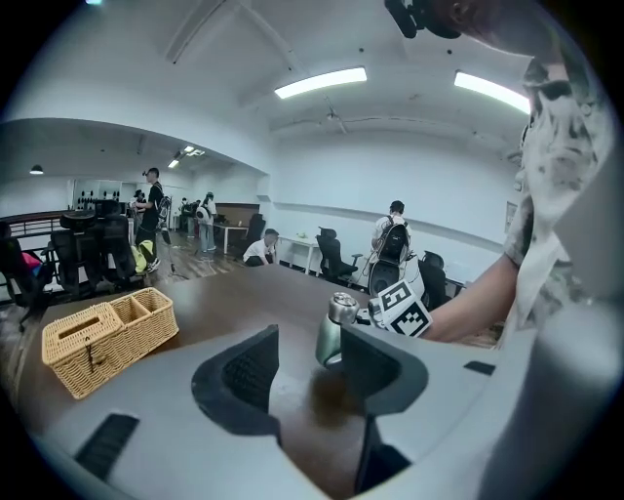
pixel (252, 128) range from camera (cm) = 241
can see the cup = Yes.
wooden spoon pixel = Not in frame.
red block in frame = No.
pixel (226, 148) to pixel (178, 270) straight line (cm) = 235
